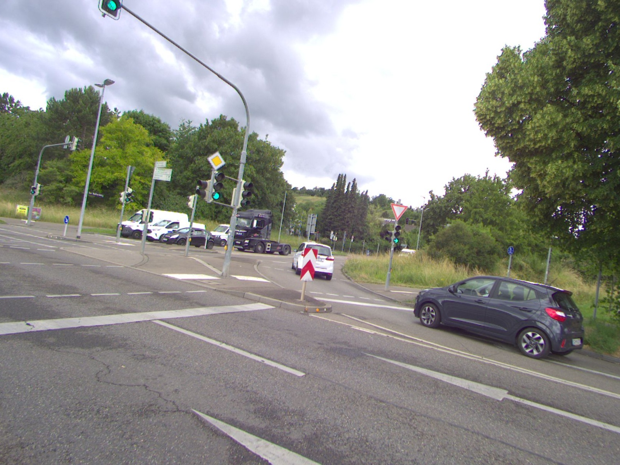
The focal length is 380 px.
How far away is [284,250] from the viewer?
3645 centimetres

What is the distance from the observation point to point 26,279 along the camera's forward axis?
797 centimetres

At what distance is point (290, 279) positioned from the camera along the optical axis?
15.8 metres

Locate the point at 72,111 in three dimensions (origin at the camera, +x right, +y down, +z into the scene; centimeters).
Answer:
(-2942, -1449, 4991)

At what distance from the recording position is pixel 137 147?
51417 millimetres

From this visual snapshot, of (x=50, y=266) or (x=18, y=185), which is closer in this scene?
(x=50, y=266)

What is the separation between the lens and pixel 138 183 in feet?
158

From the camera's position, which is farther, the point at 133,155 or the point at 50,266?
the point at 133,155

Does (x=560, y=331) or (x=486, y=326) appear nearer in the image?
(x=560, y=331)

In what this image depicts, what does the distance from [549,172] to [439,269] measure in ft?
47.1

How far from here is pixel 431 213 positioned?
142ft

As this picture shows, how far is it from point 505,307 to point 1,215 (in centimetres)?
3921

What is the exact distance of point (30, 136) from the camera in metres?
55.8

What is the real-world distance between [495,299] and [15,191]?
6374 centimetres

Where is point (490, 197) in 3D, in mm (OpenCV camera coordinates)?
(15908, -2953, 32910)

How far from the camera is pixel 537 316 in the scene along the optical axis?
723cm

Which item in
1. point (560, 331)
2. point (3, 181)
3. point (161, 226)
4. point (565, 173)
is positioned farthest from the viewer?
point (3, 181)

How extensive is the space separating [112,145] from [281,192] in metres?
27.1

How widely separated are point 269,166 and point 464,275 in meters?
43.0

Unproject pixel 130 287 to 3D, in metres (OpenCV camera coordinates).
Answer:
(-3.91, 1.17, 8.59)

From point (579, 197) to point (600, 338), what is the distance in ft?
11.4

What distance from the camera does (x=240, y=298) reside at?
917cm

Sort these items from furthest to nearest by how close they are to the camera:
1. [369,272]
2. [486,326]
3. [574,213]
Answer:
[369,272] → [574,213] → [486,326]
